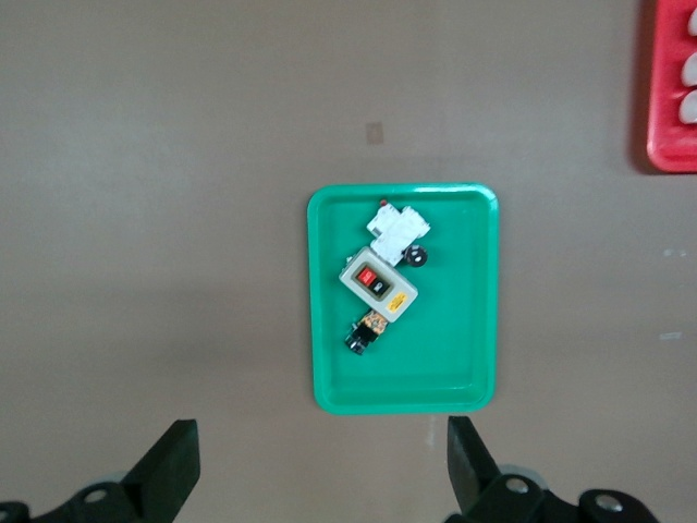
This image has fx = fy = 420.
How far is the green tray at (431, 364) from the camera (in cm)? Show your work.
True size ≈ 33.0 cm
Opposite edges: (401, 184), (406, 412)
Size in pixels = √((406 - 401)² + (412 - 184)²) = 228 px
Depth = focal length × true size / size in pixels = 420 × 33.0 / 228 = 60.8 cm
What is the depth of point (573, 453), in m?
0.661
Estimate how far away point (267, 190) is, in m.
0.600
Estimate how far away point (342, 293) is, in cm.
61.7
